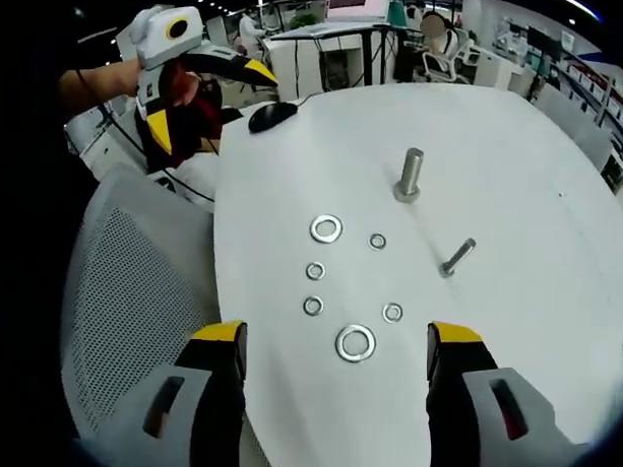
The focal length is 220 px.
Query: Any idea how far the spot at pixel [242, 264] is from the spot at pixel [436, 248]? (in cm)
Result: I'd say 21.3 centimetres.
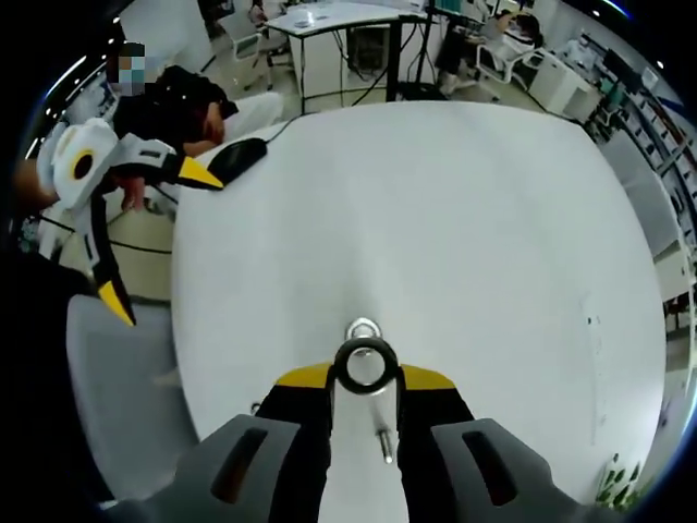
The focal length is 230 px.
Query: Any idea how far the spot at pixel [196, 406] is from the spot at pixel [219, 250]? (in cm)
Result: I'd say 20.9 centimetres.
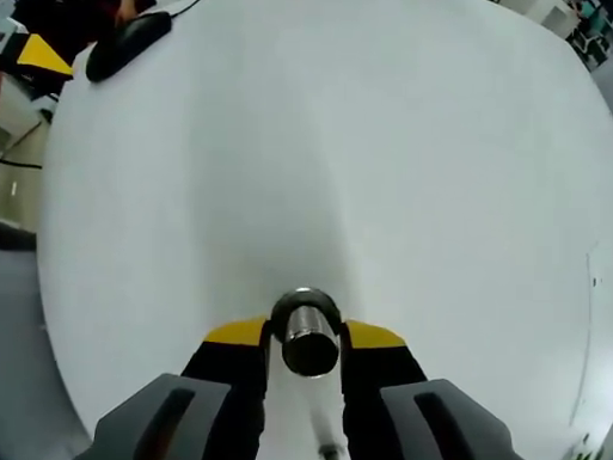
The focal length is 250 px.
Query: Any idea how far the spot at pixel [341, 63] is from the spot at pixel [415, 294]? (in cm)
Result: I'd say 17.9 centimetres.
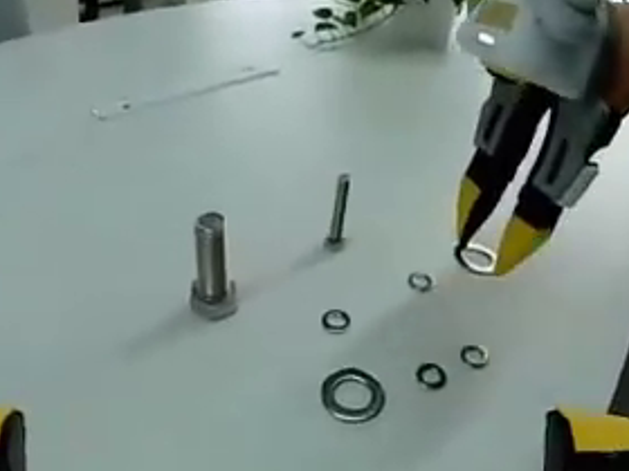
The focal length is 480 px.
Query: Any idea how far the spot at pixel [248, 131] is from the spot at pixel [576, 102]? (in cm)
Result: I'd say 36.9 centimetres.
